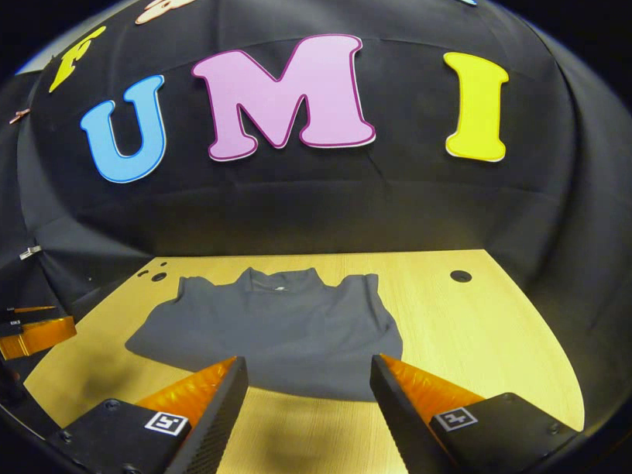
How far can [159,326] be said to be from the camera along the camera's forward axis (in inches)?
16.27

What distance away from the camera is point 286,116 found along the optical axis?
1.449 feet

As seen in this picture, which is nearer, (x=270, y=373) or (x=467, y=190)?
(x=270, y=373)

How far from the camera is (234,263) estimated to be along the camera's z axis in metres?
0.677

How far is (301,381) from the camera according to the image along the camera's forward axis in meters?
0.286

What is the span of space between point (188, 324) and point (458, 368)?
0.499m

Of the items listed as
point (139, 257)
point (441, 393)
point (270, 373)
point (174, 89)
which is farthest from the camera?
point (139, 257)

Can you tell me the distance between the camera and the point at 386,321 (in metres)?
0.392

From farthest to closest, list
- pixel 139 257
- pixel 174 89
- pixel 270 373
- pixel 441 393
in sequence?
pixel 139 257
pixel 174 89
pixel 270 373
pixel 441 393

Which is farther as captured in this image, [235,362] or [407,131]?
[407,131]

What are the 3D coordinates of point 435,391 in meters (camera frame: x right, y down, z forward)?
(0.059, 0.082, 0.086)

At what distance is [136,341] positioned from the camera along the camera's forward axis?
0.365 m

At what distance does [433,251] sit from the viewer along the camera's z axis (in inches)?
24.39

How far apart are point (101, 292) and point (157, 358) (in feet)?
1.774

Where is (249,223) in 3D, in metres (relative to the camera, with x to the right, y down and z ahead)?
(-0.170, -0.041, 0.622)

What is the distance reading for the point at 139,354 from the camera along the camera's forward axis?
0.335m

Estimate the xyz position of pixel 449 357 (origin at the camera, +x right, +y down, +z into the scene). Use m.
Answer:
(0.208, 0.201, 0.296)

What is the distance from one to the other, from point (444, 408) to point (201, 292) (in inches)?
22.79

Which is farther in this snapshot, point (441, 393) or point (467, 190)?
point (467, 190)

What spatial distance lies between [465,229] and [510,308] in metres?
0.277

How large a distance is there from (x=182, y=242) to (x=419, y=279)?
0.668 metres

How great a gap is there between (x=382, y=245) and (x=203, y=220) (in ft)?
1.587

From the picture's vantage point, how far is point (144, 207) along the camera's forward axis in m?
0.597
